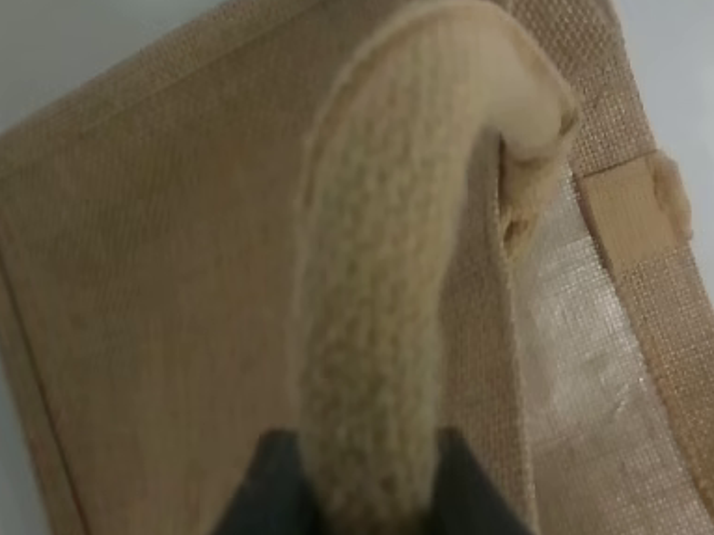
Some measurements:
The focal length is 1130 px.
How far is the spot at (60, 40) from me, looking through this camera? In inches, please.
The spot at (60, 40) sits about 16.4 in away.
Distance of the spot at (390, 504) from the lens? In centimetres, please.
It's roughly 9.8 cm from the lens.
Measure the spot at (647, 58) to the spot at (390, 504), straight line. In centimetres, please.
About 36.1 cm apart.
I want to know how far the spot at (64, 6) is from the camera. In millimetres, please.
Maybe 420 mm.
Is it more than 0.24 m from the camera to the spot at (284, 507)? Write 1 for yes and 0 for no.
0
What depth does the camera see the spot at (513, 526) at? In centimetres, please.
Estimated at 9.9 cm.
